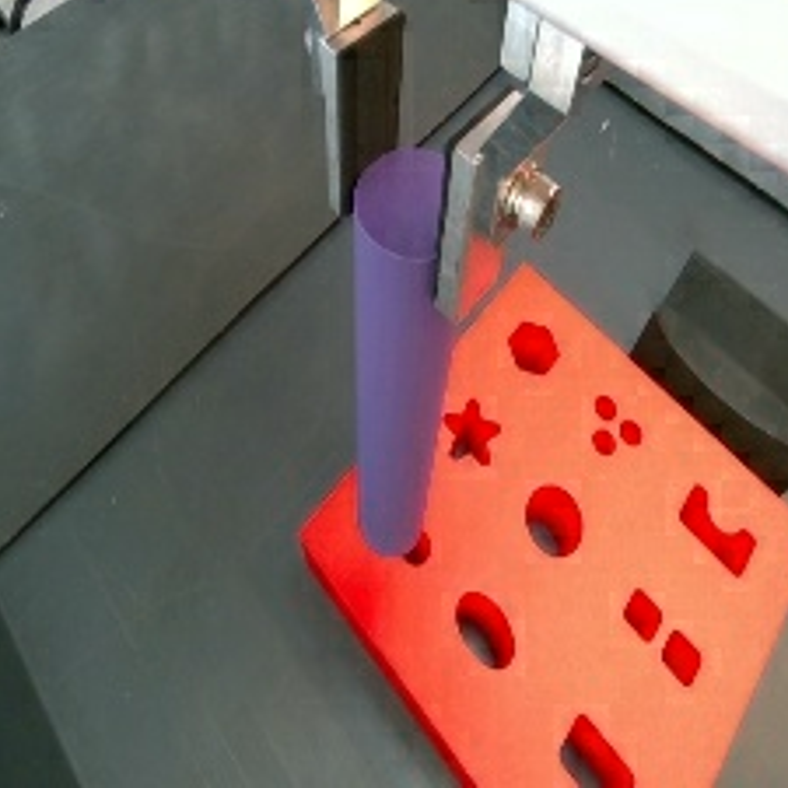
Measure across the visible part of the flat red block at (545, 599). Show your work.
Real size: about 23.1 cm
Opposite edges: (427, 728), (703, 430)
Size in pixels = sqrt((703 - 427)^2 + (728 - 430)^2) = 406 px
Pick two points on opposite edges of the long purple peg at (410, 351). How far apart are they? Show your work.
Real size: about 3.1 cm
Opposite edges: (355, 351), (450, 351)
Size in pixels = 450 - 355 = 95 px
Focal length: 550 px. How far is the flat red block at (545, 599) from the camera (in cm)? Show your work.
Depth = focal length * real size / size in pixels = 550 * 23.1 / 406 = 31.3 cm
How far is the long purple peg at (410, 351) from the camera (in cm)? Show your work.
Depth = focal length * real size / size in pixels = 550 * 3.1 / 95 = 17.9 cm
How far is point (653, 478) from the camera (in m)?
0.35
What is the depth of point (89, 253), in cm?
38.8
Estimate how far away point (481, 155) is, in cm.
11.9
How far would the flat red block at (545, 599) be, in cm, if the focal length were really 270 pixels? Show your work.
Depth = focal length * real size / size in pixels = 270 * 23.1 / 406 = 15.4 cm
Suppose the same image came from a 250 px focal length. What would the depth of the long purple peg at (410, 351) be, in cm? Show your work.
Depth = focal length * real size / size in pixels = 250 * 3.1 / 95 = 8.2 cm
